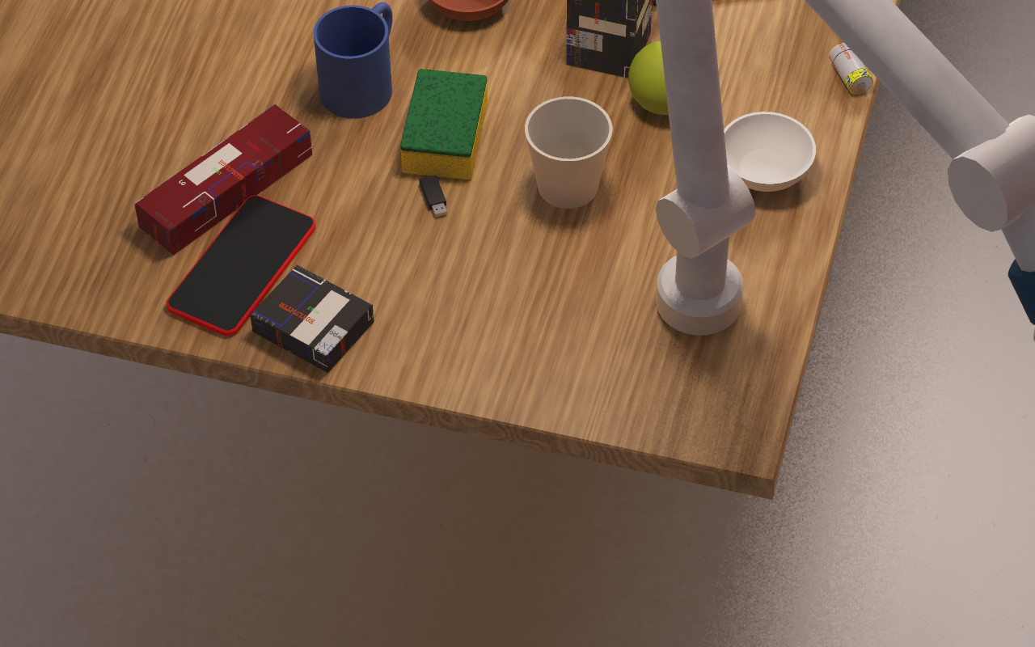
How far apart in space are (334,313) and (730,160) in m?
0.428

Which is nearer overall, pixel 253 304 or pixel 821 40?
pixel 253 304

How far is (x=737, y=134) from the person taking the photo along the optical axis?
8.371 feet

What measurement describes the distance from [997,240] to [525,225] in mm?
993

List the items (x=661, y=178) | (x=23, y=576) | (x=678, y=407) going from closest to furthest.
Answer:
1. (x=678, y=407)
2. (x=661, y=178)
3. (x=23, y=576)

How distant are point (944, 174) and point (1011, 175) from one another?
1540 millimetres

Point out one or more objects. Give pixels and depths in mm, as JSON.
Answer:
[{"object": "phone", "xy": [241, 265], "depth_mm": 2467}, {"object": "mug", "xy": [354, 60], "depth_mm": 2531}]

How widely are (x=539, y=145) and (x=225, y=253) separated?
32.0 cm

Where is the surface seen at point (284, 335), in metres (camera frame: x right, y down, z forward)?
(-0.215, 0.011, 2.396)

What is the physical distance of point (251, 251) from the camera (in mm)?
2478

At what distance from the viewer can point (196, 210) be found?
8.113 feet

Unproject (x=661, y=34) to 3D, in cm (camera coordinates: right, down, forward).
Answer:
(12.1, -24.4, 219.6)

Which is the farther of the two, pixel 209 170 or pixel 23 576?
pixel 23 576

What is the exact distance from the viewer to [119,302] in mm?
2451

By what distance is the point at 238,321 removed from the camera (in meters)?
2.425

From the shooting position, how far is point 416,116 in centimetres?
254.3

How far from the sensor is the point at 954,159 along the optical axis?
1869 millimetres

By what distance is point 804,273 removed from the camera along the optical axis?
2.466 meters
